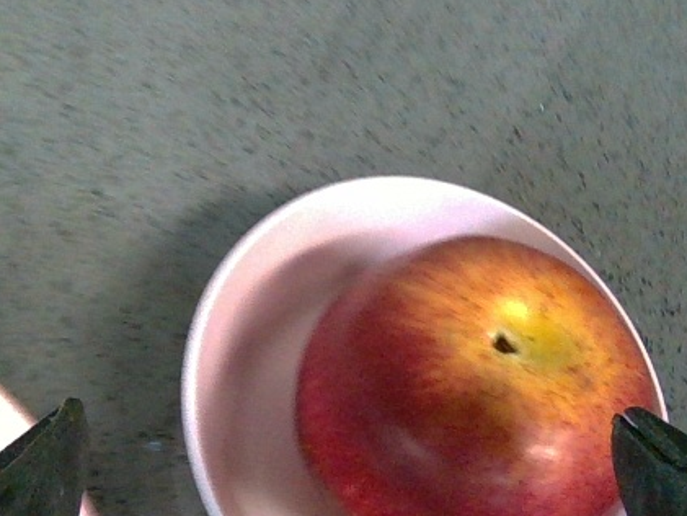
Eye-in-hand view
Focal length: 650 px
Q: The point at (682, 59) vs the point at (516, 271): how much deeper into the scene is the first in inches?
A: About 6.9in.
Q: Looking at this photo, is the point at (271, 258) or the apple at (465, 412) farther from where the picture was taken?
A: The point at (271, 258).
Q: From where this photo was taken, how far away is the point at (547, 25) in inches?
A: About 11.9in.
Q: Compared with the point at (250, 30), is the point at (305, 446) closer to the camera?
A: Yes.
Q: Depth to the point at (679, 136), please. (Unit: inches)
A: About 11.3in.
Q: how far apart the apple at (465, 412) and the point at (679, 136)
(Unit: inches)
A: About 8.5in.
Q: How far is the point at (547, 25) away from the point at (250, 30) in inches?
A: About 5.4in.
